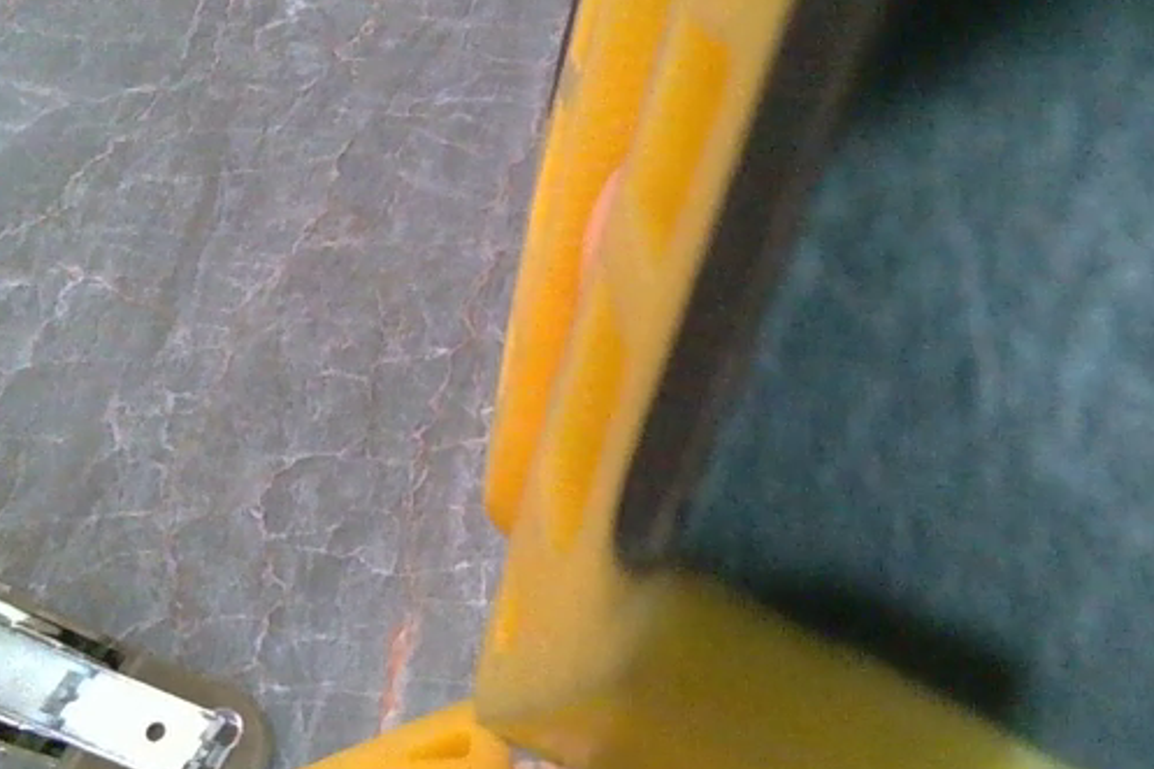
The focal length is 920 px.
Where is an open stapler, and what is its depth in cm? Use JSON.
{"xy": [84, 702], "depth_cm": 18.8}
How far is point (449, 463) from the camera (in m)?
0.240
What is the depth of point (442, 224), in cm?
27.5
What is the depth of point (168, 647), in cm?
21.1
